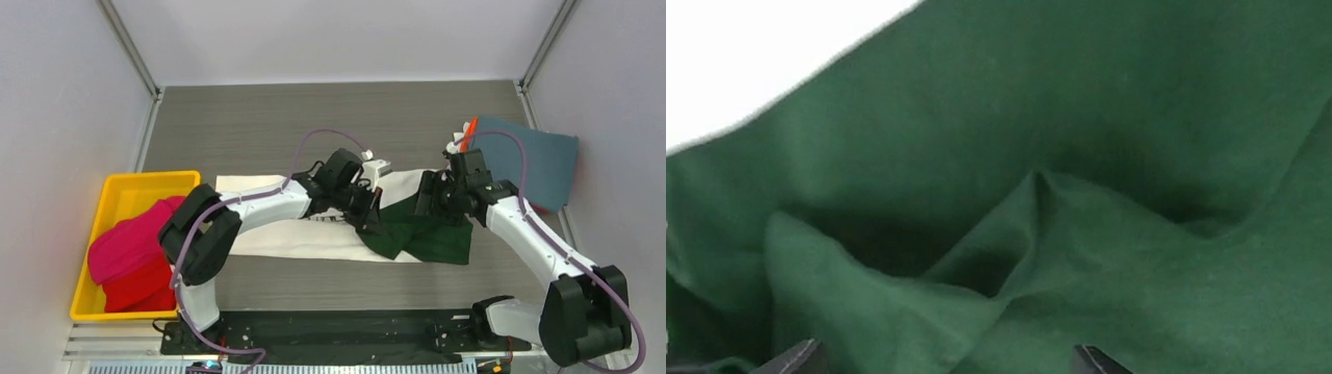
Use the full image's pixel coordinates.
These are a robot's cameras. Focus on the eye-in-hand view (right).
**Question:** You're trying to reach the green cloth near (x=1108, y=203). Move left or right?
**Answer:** right

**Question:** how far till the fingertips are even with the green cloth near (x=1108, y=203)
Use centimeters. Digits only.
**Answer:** 5.5

